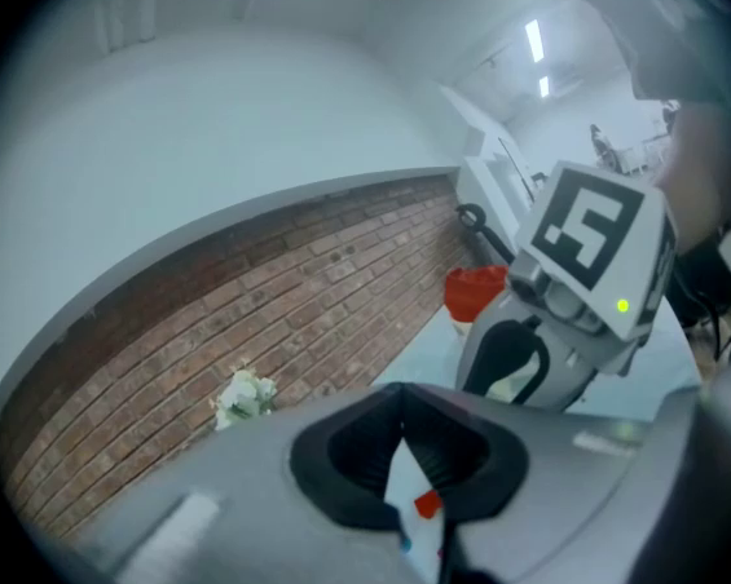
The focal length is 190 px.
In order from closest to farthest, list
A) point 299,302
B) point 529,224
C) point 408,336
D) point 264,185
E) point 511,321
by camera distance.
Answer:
point 529,224 → point 511,321 → point 264,185 → point 299,302 → point 408,336

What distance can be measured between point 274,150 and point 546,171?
5.558 metres

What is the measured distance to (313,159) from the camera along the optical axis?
56.3 centimetres

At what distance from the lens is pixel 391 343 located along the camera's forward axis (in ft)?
2.381

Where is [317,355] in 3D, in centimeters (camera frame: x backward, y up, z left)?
(-59.1, -19.9, 15.1)

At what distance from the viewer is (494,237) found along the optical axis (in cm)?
81.9

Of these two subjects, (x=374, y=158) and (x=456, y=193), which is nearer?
(x=374, y=158)

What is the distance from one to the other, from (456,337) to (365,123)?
993 millimetres

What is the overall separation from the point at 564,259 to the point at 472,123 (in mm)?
1570

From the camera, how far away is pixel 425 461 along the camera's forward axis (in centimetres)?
8.5

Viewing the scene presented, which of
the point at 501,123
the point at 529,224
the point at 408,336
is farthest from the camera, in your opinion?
the point at 501,123

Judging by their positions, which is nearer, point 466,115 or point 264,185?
point 264,185

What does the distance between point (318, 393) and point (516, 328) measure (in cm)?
58.9

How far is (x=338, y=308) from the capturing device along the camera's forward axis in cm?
65.7

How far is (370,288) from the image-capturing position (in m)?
0.732

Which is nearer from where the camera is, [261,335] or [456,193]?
[261,335]

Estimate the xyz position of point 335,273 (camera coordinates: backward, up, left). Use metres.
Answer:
(-0.679, 0.065, 0.104)

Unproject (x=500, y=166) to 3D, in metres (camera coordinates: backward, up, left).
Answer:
(-1.676, 1.472, -1.512)

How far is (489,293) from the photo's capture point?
250 millimetres

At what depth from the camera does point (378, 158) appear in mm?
711

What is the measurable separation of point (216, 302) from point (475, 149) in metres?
1.755

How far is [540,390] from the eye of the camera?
0.085m

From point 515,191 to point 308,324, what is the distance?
293.7 centimetres
